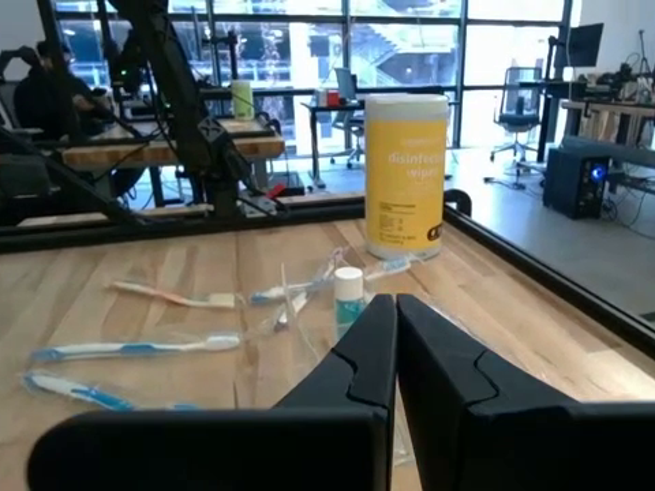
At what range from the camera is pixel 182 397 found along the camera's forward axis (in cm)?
36.9

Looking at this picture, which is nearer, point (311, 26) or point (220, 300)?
point (220, 300)

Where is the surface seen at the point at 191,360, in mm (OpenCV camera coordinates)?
(-123, 105, 416)

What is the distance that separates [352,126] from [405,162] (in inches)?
164.16

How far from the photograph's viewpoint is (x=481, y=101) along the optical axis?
15.567 feet

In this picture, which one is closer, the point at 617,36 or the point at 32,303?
the point at 32,303

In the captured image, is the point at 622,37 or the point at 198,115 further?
the point at 622,37

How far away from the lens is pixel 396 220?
0.584 m

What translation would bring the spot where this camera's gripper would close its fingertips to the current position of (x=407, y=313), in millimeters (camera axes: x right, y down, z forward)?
(-2, -3, -16)

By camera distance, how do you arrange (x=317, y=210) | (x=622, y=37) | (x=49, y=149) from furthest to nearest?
1. (x=622, y=37)
2. (x=49, y=149)
3. (x=317, y=210)

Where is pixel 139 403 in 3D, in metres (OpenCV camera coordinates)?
(-0.149, 0.126, 0.366)

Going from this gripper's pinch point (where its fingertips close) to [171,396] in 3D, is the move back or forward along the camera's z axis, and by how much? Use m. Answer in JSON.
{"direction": "forward", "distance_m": 0.264}

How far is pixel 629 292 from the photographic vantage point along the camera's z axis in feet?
7.080

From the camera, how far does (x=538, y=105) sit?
423.8 cm

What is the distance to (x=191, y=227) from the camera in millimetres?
724

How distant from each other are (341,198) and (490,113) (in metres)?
4.555

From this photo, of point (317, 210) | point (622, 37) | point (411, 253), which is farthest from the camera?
point (622, 37)

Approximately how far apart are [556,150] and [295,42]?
2705mm

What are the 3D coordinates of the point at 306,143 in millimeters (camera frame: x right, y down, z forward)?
(-210, -1049, 4606)

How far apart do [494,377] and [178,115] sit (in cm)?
62.2

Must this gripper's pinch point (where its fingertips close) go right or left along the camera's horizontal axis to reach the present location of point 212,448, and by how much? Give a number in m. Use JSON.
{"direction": "left", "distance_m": 0.028}

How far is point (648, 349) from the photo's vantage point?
1.232ft

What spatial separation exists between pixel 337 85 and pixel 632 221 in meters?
2.913

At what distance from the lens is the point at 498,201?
3.740 m

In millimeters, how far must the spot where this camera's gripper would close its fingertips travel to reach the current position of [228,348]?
351

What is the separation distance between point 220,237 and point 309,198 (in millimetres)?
195

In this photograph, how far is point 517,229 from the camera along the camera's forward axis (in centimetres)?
307.3
